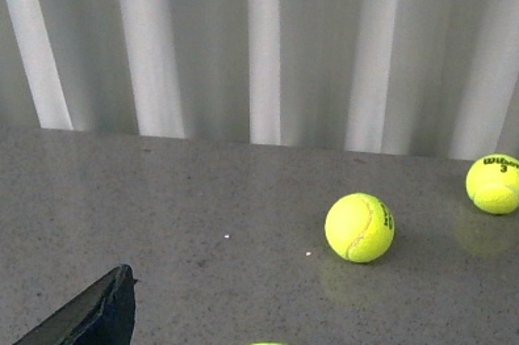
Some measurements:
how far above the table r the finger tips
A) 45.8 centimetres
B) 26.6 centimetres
B)
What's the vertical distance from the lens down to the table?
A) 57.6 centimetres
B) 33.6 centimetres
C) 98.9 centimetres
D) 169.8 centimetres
B)
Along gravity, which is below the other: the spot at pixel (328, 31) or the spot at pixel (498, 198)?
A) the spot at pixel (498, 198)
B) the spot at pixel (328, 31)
A)
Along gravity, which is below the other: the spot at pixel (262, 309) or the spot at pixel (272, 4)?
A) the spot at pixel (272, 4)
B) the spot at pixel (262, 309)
B)
